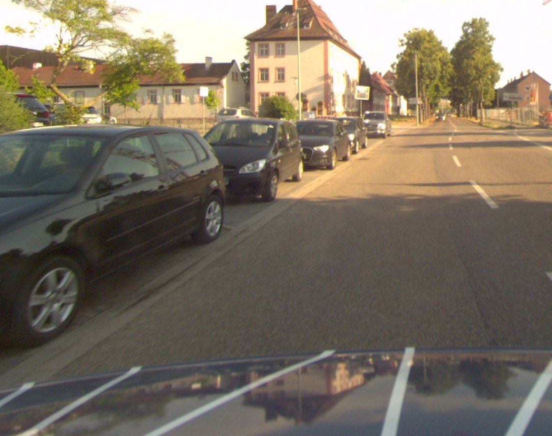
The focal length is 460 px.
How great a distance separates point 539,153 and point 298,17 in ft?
176

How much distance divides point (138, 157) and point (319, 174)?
8.60 m

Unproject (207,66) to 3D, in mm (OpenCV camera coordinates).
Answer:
(-9278, -21307, 67275)

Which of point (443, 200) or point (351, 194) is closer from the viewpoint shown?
point (443, 200)

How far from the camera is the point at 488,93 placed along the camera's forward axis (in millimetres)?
65565

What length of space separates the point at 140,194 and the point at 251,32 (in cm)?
6129

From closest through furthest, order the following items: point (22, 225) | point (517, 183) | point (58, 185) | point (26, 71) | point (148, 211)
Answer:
point (22, 225)
point (148, 211)
point (58, 185)
point (517, 183)
point (26, 71)

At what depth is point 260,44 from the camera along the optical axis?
202ft

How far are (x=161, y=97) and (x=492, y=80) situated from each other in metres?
48.7

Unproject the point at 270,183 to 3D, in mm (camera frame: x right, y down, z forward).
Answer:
(-31, -612, 8531)

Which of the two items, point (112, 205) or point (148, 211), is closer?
point (112, 205)

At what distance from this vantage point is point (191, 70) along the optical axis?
67725mm

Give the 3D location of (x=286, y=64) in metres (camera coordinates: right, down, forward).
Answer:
(1.34, -20.23, 60.77)

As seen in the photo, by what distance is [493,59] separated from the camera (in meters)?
56.3

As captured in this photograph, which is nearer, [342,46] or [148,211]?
[148,211]

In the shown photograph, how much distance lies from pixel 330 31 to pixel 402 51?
12.4m

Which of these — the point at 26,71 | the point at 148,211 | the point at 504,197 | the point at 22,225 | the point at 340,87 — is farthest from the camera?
the point at 26,71

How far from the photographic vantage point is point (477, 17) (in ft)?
210

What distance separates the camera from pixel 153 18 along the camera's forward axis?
16100 millimetres

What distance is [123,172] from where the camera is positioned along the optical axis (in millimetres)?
5077

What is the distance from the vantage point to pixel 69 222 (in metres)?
4.06

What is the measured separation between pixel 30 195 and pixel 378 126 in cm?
2414

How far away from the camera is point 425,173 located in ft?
38.7
